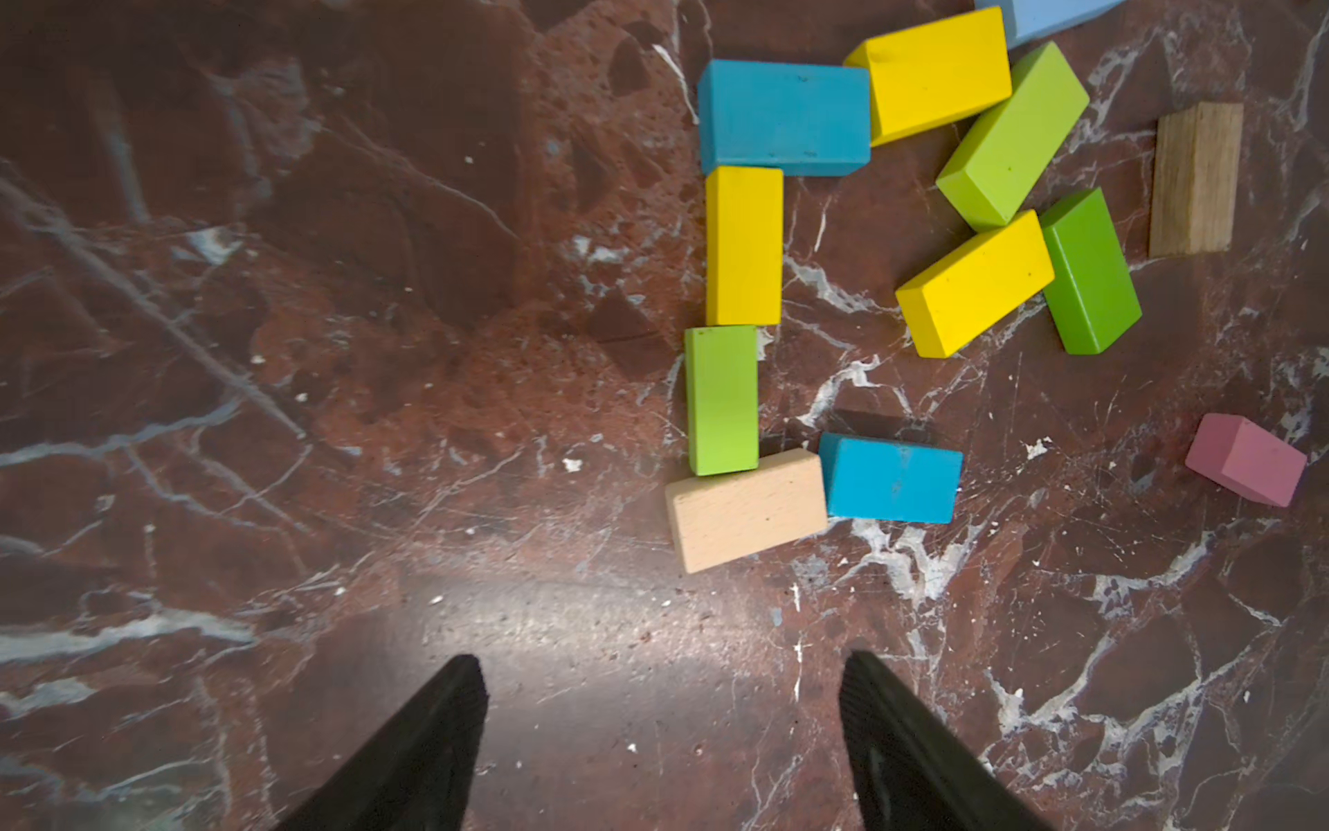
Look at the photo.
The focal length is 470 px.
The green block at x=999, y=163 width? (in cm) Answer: roughly 3.3 cm
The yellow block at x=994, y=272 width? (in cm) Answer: roughly 3.3 cm
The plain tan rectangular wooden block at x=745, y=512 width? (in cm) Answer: roughly 3.0 cm
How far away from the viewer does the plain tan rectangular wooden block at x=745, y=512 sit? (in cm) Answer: roughly 17.6 cm
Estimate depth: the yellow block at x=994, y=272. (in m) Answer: roughly 0.188 m
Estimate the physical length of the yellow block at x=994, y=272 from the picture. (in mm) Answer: roughly 63 mm
